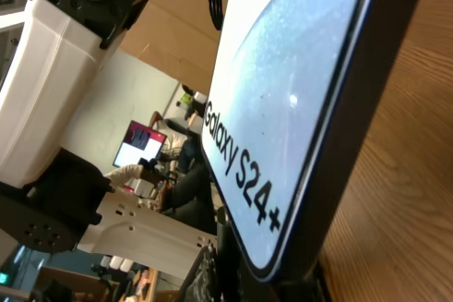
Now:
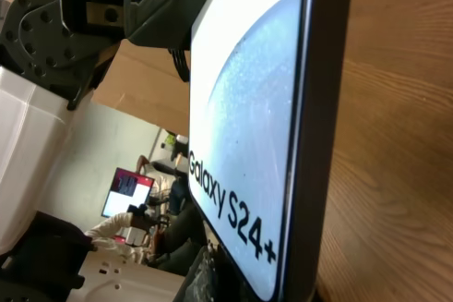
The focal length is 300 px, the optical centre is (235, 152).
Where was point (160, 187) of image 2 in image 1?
[172, 145]
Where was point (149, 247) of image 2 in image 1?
[156, 200]
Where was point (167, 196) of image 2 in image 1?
[177, 154]
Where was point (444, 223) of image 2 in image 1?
out of view
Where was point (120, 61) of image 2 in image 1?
[149, 9]
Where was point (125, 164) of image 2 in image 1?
[140, 118]
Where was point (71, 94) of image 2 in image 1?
[105, 32]
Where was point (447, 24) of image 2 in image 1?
out of view
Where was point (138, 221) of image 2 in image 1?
[148, 174]
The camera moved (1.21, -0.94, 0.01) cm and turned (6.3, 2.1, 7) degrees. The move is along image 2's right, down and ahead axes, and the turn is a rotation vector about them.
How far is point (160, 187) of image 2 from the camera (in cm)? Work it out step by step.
Match in image 1: (172, 145)
Lens distortion: small
Without the rotation = (172, 145) rotated by (-6.3, -2.1, -7) degrees = (162, 187)
Parallax in x = 162 − 160 = 2 px, too small to triangulate
Depth ≈ 339.2 cm
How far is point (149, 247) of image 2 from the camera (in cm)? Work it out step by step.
Match in image 1: (156, 200)
Lens distortion: small
Without the rotation = (156, 200) rotated by (-6.3, -2.1, -7) degrees = (151, 246)
Parallax in x = 151 − 149 = 2 px, too small to triangulate
Depth ≈ 217.9 cm
